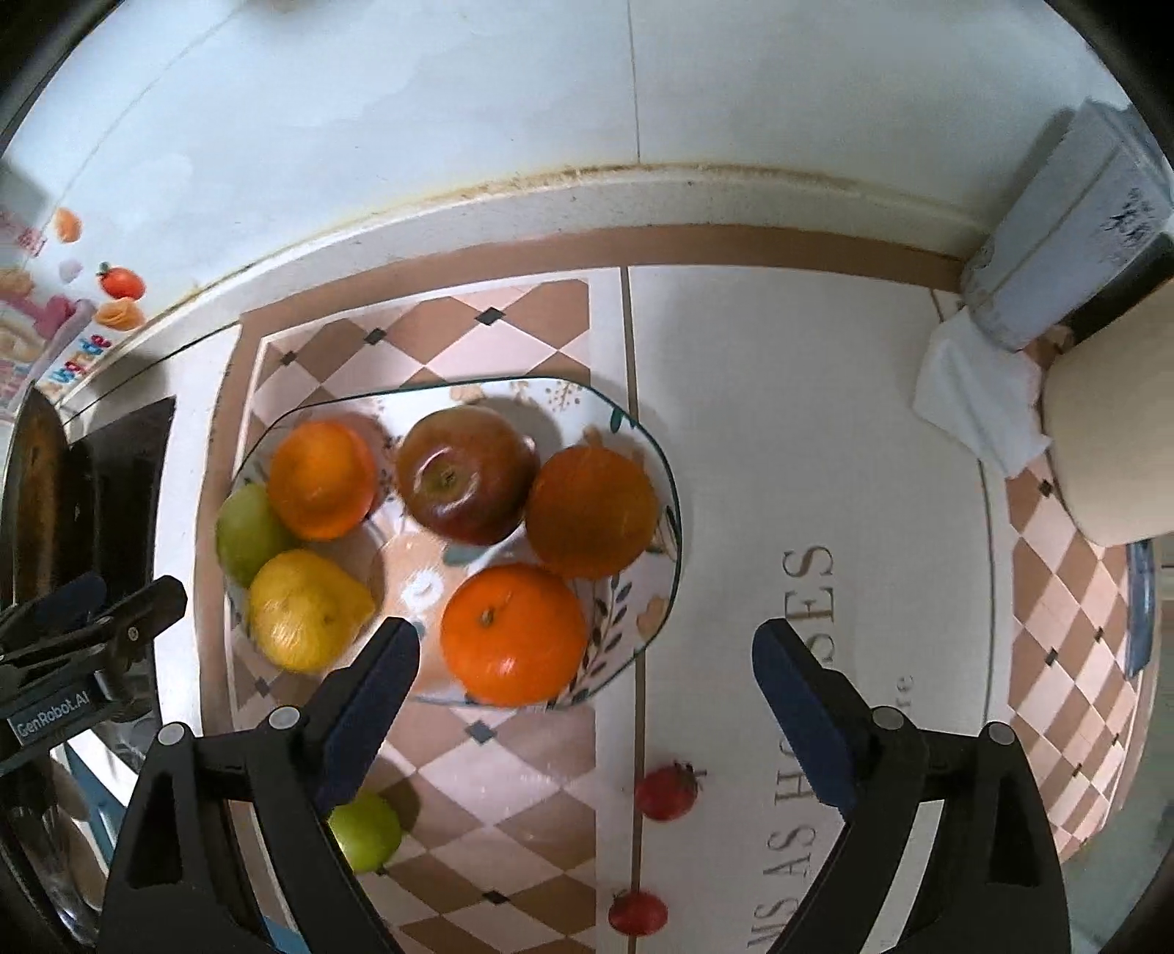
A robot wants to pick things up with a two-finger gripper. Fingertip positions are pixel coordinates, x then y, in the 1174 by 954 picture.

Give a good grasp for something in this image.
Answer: [[614, 792], [715, 777]]

